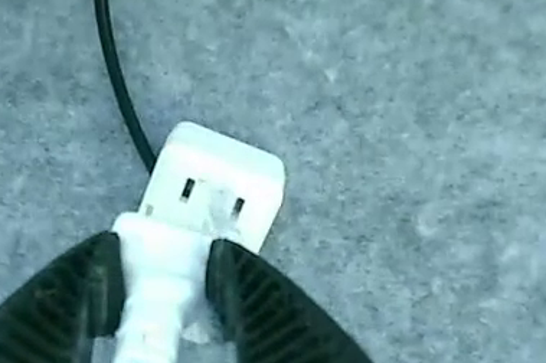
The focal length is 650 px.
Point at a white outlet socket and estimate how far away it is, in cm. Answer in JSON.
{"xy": [218, 186], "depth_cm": 14.9}
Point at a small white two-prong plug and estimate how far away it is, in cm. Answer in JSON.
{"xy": [154, 297], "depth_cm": 12.1}
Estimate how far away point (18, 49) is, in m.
0.169
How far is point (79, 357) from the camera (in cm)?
9.7
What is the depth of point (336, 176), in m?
0.163
